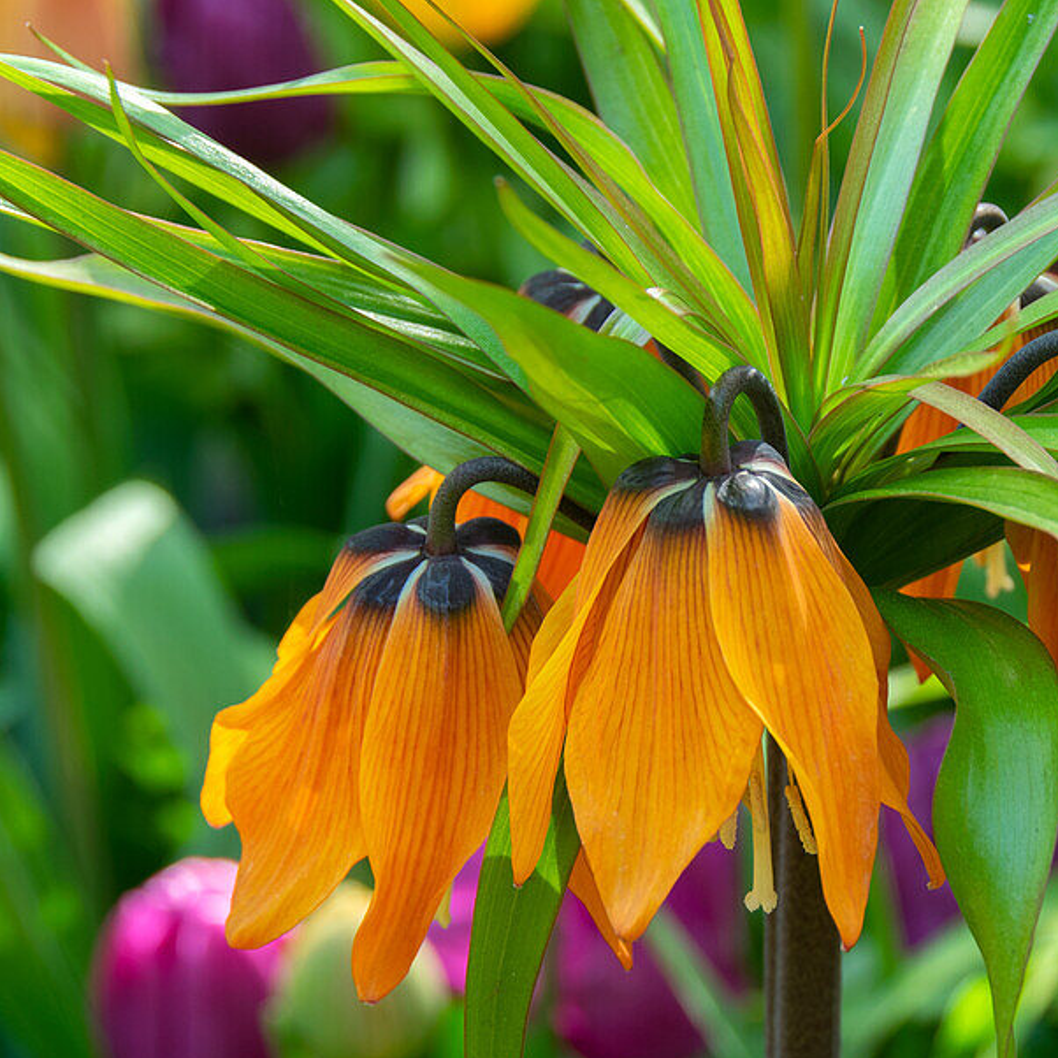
1. In this picture, how far from the camera is the drooping flower bell @ (707, 681), in cm?
33.7
2. Find the distance between the flower cluster @ (698, 682) and the camera. (in cm)
33.6
3. Give me the depth of the orange petal @ (804, 681). (in cm)
33.2
4. How far does the flower cluster @ (698, 682) sit from the orange petal @ (804, 681), in cm?
1.4
5. Need the closer of pixel (626, 30) and pixel (552, 686) to the camera.
pixel (552, 686)
6. distance camera pixel (412, 658)
(in cm)
34.8
